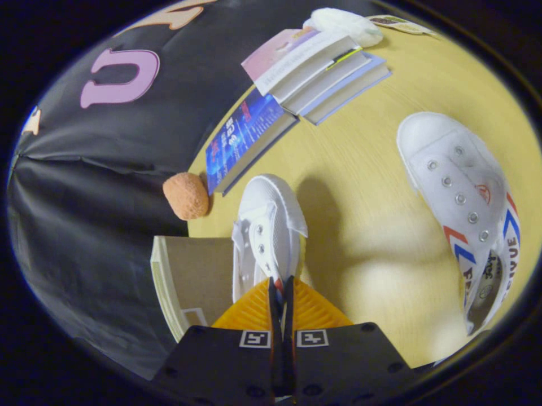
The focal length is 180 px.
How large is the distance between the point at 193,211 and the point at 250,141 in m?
0.26

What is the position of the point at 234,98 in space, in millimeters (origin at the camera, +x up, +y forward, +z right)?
(449, 584, -145)

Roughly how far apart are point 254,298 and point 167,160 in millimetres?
851

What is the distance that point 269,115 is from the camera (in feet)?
0.96

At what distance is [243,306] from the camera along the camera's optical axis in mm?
97

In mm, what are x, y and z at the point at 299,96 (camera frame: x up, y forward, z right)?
(172, 215, 36)

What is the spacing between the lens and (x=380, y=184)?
18.6 cm

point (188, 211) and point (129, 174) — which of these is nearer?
point (188, 211)

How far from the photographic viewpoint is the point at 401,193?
0.17 meters

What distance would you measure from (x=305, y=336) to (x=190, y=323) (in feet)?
0.63

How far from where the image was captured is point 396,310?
0.15 metres

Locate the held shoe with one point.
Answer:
(268, 237)

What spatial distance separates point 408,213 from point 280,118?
0.805 feet

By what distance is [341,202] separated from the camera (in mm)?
222

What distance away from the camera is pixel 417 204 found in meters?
0.15

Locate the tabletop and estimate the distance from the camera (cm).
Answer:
[368,237], 19.2 cm

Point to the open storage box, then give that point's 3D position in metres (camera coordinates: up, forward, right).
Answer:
[187, 282], at (-0.116, 0.202, -0.111)

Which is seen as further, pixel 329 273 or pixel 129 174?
pixel 129 174

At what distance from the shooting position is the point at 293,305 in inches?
3.67

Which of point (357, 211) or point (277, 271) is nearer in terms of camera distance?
point (277, 271)
